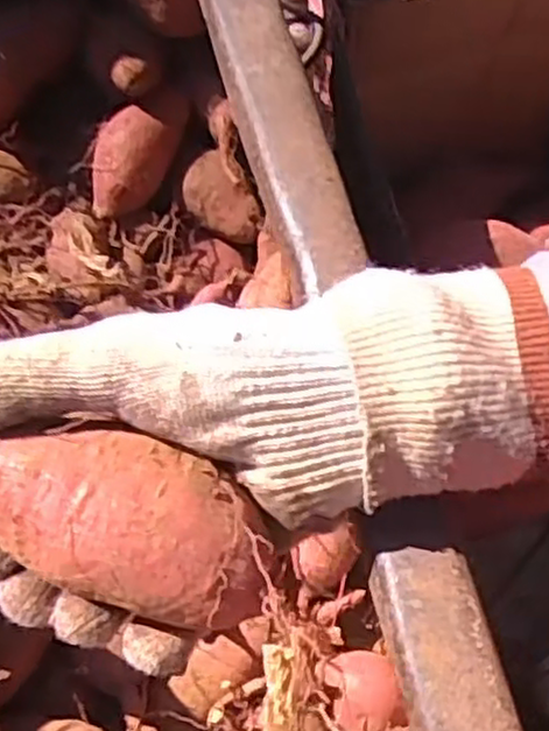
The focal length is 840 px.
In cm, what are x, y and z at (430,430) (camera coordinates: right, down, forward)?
(4.4, 1.9, 23.4)

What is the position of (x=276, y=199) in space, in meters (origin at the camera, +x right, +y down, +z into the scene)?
(0.002, -0.064, 0.342)

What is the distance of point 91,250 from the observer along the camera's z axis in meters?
0.597

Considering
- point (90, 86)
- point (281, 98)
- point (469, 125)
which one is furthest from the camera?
point (90, 86)

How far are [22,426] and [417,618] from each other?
134 millimetres

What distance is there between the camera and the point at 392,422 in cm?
23.4

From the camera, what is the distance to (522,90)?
0.588 meters

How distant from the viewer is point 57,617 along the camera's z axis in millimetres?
258

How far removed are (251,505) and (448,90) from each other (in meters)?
0.418

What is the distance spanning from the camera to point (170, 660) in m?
0.261

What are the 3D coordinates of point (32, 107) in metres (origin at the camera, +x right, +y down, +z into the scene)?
(-0.181, -0.193, 0.694)

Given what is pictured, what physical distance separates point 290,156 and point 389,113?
10.76 inches

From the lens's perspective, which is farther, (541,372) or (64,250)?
(64,250)

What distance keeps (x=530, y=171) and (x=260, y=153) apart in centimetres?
35.6

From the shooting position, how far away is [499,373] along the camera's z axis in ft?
0.786

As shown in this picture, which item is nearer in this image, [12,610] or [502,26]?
[12,610]

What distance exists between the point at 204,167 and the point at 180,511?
45.8 cm

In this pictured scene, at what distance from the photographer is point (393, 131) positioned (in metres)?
0.603

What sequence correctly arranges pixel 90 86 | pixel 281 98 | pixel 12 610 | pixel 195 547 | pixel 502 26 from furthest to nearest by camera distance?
1. pixel 90 86
2. pixel 502 26
3. pixel 281 98
4. pixel 12 610
5. pixel 195 547

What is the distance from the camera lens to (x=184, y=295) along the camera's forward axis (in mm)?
645

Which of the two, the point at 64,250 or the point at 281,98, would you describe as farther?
the point at 64,250

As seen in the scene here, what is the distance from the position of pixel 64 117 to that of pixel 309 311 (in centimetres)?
50.0

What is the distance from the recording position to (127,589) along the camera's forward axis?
9.42 inches
